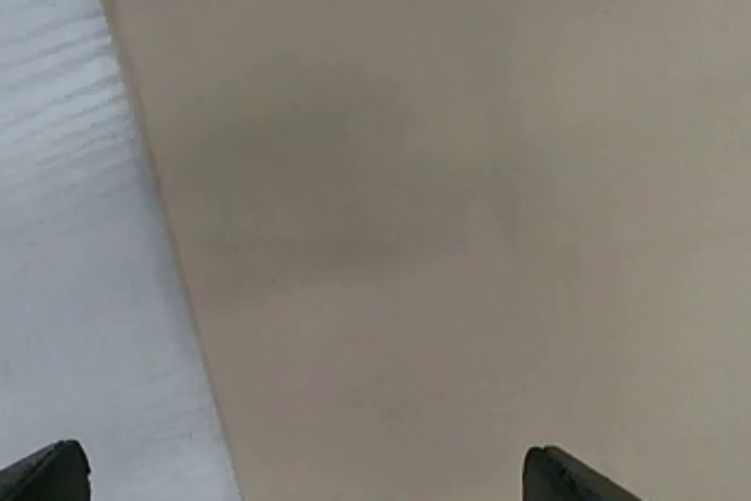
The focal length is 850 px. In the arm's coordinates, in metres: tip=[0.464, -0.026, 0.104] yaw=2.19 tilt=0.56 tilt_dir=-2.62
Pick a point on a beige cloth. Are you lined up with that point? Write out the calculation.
Beige cloth: at (616, 150)
Going straight down, the gripper lands at: (303, 325)
Error right in the image ≈ 0.080 m
Error up in the image ≈ 0.046 m
Image right, in the arm's axes = (cos(yaw), sin(yaw)) = (cos(2.19), sin(2.19)) = (-0.580, 0.814)
Image up, in the arm's axes = (-sin(yaw), cos(yaw)) = (-0.814, -0.580)
Move = error right · image right + error up · image up = 0.080 · (-0.580, 0.814) + 0.046 · (-0.814, -0.580) = (-0.084, 0.038) m
New position = tip + move = (0.464, -0.026) + (-0.084, 0.038) = (0.380, 0.012) m
Distance to move = √((-0.084)² + 0.038²) = 0.092 m
Lined up (within 0.02 m)? 0.092 ≥ 0.02, so no
